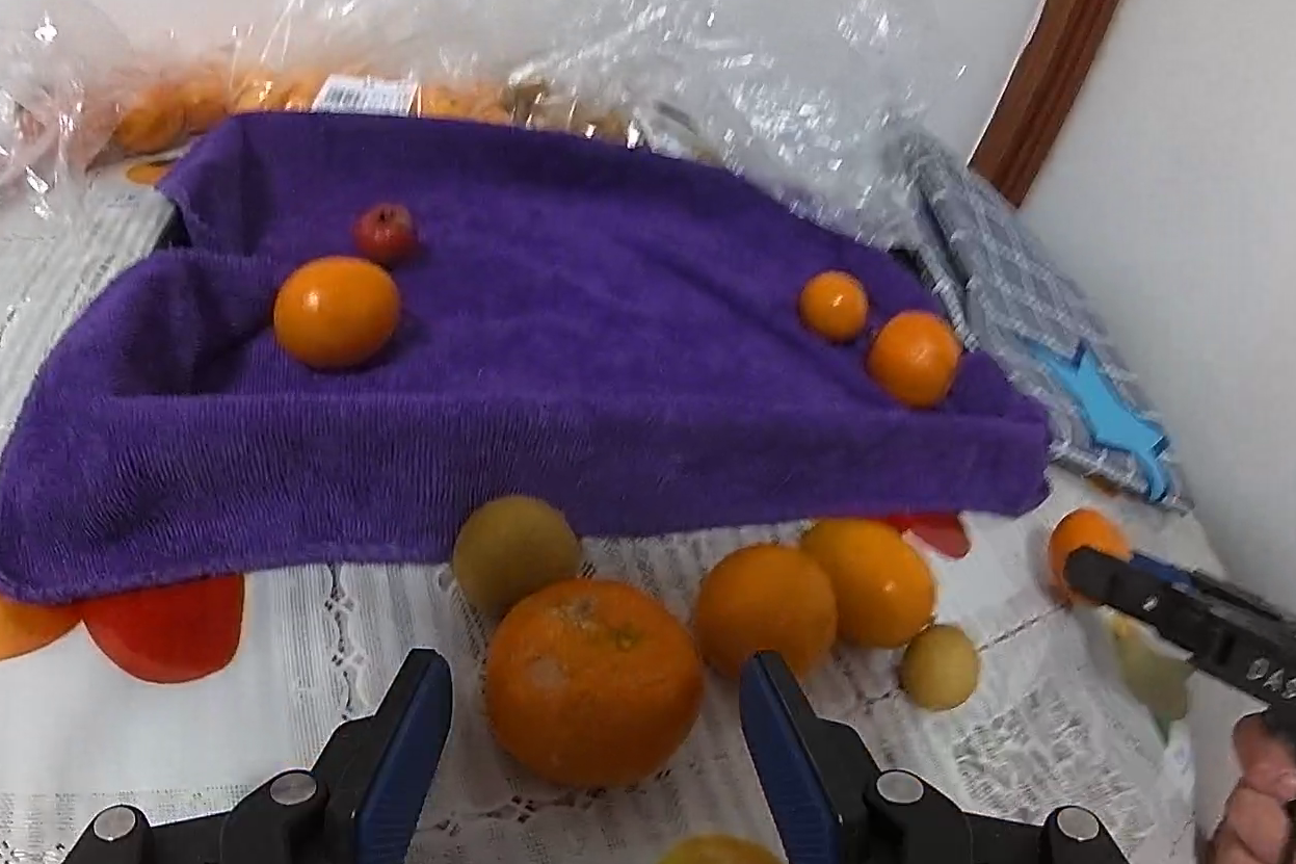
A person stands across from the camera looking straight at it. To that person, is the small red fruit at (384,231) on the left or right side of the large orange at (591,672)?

right

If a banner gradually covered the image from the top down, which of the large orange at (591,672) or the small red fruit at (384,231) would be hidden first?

the small red fruit

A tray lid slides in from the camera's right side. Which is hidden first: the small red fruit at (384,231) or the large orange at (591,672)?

the large orange

